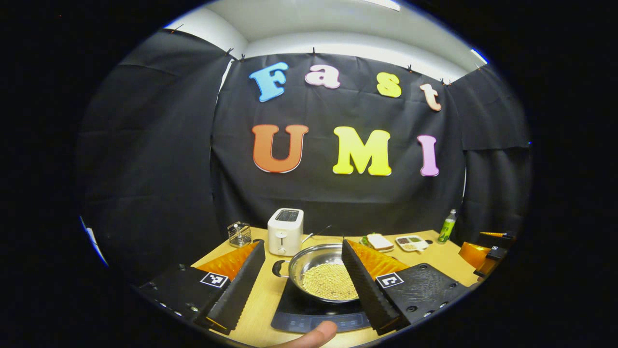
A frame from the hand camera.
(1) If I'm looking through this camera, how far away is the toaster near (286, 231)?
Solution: About 50.5 centimeters
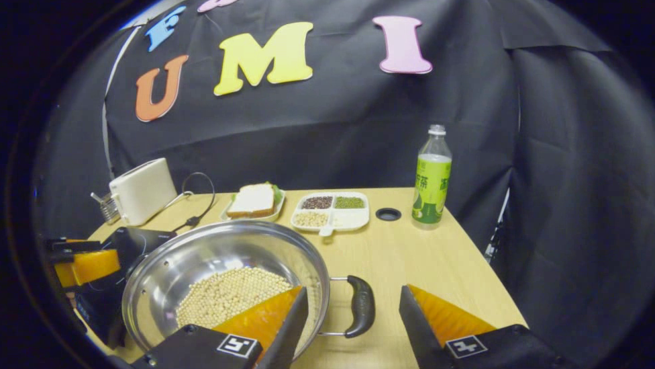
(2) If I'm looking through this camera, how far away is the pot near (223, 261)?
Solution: About 29.3 centimeters
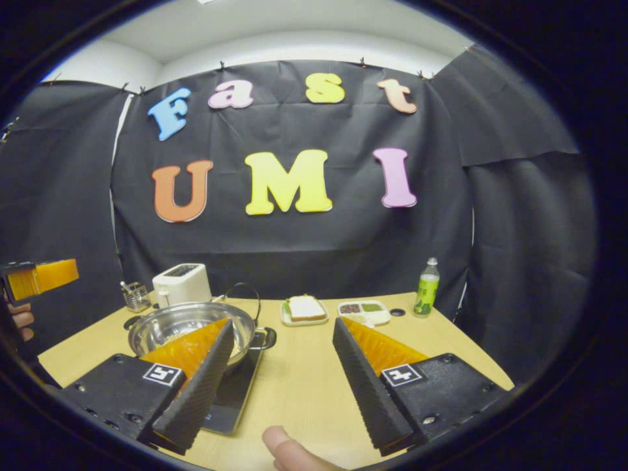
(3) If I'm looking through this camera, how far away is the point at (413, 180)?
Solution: About 87.0 centimeters
